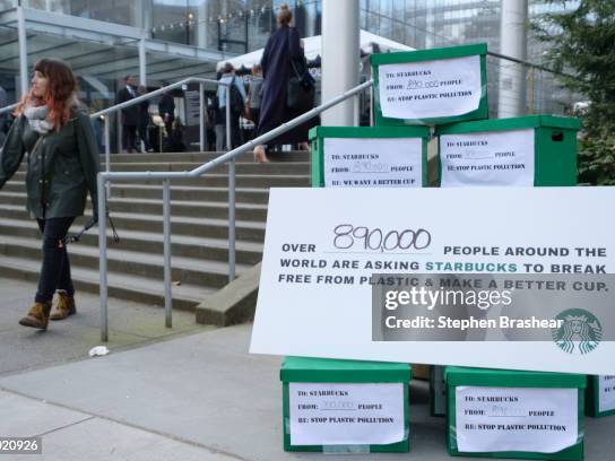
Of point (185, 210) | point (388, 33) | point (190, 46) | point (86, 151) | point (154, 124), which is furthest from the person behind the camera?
point (388, 33)

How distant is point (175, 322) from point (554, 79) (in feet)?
16.6

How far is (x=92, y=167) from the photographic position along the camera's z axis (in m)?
5.24

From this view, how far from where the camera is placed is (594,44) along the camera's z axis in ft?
23.2

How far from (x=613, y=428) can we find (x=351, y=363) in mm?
1292

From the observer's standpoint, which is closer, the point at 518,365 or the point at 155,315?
the point at 518,365

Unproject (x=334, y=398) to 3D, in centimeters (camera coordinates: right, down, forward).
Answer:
(11, 71, 304)

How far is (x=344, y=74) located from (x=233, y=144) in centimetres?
589

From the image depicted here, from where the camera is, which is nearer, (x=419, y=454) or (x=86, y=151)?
(x=419, y=454)

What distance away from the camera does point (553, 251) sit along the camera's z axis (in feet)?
10.1

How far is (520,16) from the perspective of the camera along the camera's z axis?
10498mm

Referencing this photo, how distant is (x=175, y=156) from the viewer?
10.6m

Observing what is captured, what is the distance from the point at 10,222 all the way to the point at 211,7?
54.1 ft

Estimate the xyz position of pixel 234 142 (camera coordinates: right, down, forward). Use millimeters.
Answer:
(-1361, -1636, 13489)

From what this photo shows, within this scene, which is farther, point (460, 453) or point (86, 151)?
point (86, 151)

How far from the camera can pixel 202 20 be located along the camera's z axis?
23855 millimetres

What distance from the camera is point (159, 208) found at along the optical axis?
8.25 meters

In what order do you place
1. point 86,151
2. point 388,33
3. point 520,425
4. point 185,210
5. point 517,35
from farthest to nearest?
point 388,33 → point 517,35 → point 185,210 → point 86,151 → point 520,425

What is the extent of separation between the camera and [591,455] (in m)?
3.02

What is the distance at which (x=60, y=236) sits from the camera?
203 inches

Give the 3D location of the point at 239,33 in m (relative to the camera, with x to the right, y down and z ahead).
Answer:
(-2.30, -6.64, 24.32)

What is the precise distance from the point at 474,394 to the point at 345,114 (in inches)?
203

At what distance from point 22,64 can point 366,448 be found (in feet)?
47.6
